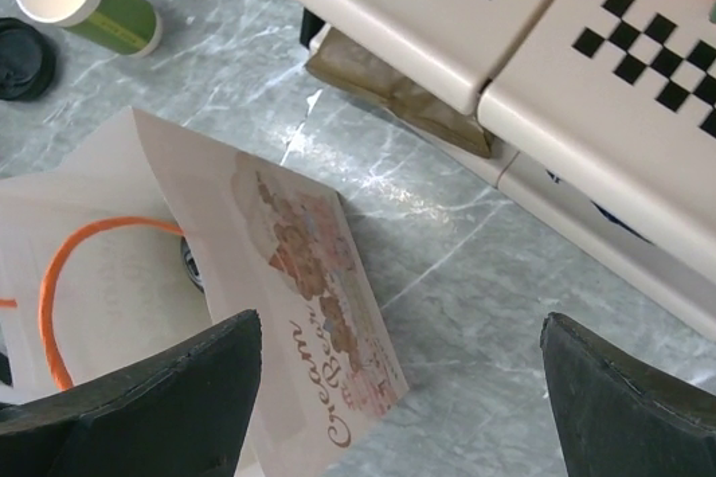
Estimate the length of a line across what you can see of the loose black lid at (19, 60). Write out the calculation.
Physical size ~ 9.1 cm
Opposite edges: (19, 19), (19, 101)
Size in the image = 101 - 19 = 82 px
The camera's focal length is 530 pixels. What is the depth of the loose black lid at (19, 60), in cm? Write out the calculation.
Distance from the camera = focal length * physical size / size in the image = 530 * 9.1 / 82 = 58.8 cm
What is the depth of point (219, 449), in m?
0.117
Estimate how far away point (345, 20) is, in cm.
29.7
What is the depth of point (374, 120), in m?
0.525
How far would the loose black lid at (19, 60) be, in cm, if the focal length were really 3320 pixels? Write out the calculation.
Distance from the camera = focal length * physical size / size in the image = 3320 * 9.1 / 82 = 368.4 cm
